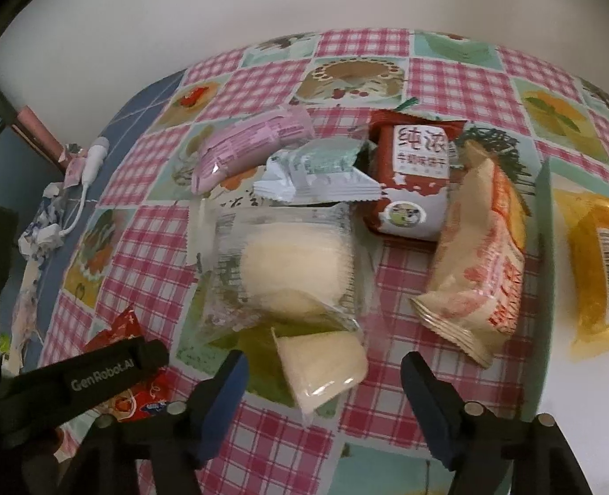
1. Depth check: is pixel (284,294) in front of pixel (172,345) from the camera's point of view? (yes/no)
Yes
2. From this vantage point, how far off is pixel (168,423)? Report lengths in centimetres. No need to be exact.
6 cm
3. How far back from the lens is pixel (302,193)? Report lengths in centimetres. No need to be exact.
15 cm
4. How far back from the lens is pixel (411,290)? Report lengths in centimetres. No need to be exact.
14 cm
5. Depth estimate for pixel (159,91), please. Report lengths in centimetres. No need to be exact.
46 cm
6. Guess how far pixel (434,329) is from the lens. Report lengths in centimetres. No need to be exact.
10 cm
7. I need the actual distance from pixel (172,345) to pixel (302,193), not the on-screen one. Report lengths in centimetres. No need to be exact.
13 cm
